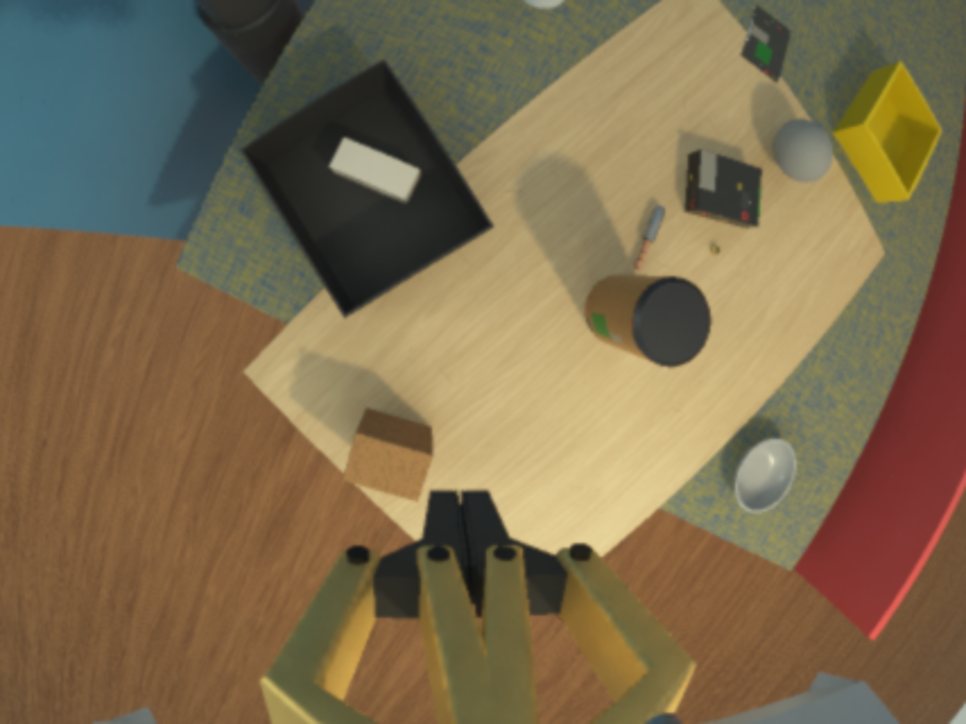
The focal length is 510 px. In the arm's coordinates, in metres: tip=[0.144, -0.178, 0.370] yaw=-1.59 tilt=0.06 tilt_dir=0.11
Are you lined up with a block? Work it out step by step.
Block: pixel (374, 170)
Going straight down, the gripper lands at: (434, 338)
Gap right in the picture ≈ -0.052 m
Gap up in the picture ≈ 0.144 m
Picture right, in the arm's axes = (cos(yaw), sin(yaw)) = (cos(-1.59), sin(-1.59)) = (-0.019, -1.000)
Picture up, in the arm's axes = (-sin(yaw), cos(yaw)) = (1.000, -0.019)
Move = gap right · picture right + gap up · picture up = -0.052 · (-0.019, -1.000) + 0.144 · (1.000, -0.019) = (0.145, 0.049) m
Target = tip + move = (0.144, -0.178) + (0.145, 0.049) = (0.289, -0.129) m
Length of the move = √(0.145² + 0.049²) = 0.153 m
Lined up (within 0.02 m)? 0.153 ≥ 0.02, so no
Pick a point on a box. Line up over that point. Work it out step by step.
Box: pixel (390, 455)
Going straight down, the gripper lands at: (434, 338)
Gap right in the picture ≈ -0.033 m
Gap up in the picture ≈ -0.084 m
Picture right, in the arm's axes = (cos(yaw), sin(yaw)) = (cos(-1.59), sin(-1.59)) = (-0.019, -1.000)
Picture up, in the arm's axes = (-sin(yaw), cos(yaw)) = (1.000, -0.019)
Move = gap right · picture right + gap up · picture up = -0.033 · (-0.019, -1.000) + (-0.084) · (1.000, -0.019) = (-0.083, 0.035) m
Target = tip + move = (0.144, -0.178) + (-0.083, 0.035) = (0.061, -0.143) m
Length of the move = √((-0.083)² + 0.035²) = 0.090 m
Already lined up (within 0.02 m)? 0.090 ≥ 0.02, so no
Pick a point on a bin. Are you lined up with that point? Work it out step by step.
Bin: pixel (354, 211)
Going straight down, the gripper lands at: (434, 338)
Gap right in the picture ≈ -0.072 m
Gap up in the picture ≈ 0.113 m
Picture right, in the arm's axes = (cos(yaw), sin(yaw)) = (cos(-1.59), sin(-1.59)) = (-0.019, -1.000)
Picture up, in the arm's axes = (-sin(yaw), cos(yaw)) = (1.000, -0.019)
Move = gap right · picture right + gap up · picture up = -0.072 · (-0.019, -1.000) + 0.113 · (1.000, -0.019) = (0.114, 0.070) m
Target = tip + move = (0.144, -0.178) + (0.114, 0.070) = (0.258, -0.108) m
Length of the move = √(0.114² + 0.070²) = 0.134 m
Lined up (within 0.02 m)? 0.134 ≥ 0.02, so no
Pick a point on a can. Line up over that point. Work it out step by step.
Can: pixel (650, 317)
Going straight down, the gripper lands at: (434, 338)
Gap right in the picture ≈ 0.149 m
Gap up in the picture ≈ 0.034 m
Picture right, in the arm's axes = (cos(yaw), sin(yaw)) = (cos(-1.59), sin(-1.59)) = (-0.019, -1.000)
Picture up, in the arm's axes = (-sin(yaw), cos(yaw)) = (1.000, -0.019)
Move = gap right · picture right + gap up · picture up = 0.149 · (-0.019, -1.000) + 0.034 · (1.000, -0.019) = (0.031, -0.150) m
Target = tip + move = (0.144, -0.178) + (0.031, -0.150) = (0.175, -0.328) m
Length of the move = √(0.031² + (-0.150)²) = 0.153 m
Already lined up (within 0.02 m)? 0.153 ≥ 0.02, so no
